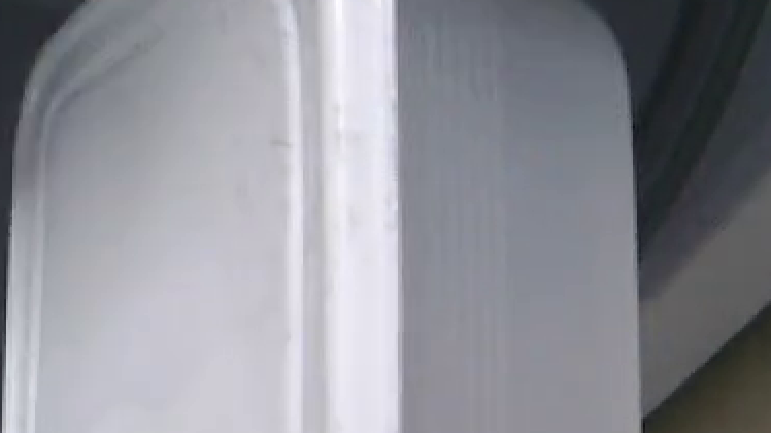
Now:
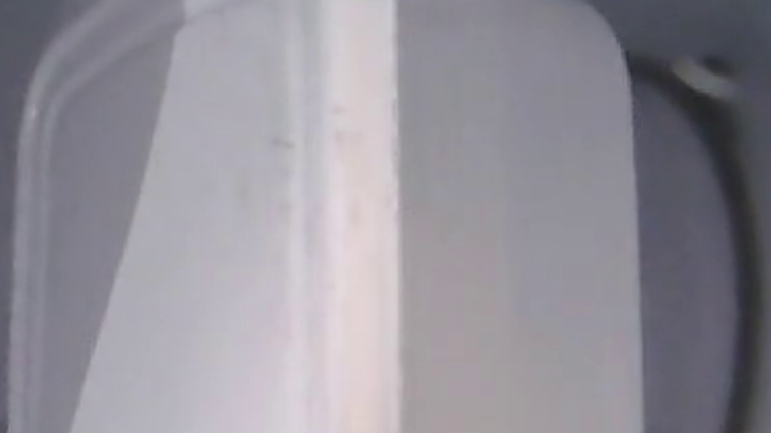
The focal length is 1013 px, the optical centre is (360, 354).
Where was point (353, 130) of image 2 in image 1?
moved
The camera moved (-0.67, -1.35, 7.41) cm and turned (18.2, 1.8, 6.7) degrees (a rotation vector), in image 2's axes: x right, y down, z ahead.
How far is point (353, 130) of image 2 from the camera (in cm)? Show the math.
Same point in image 1: it moved, so can't triangulate
Depth ≈ 12.7 cm
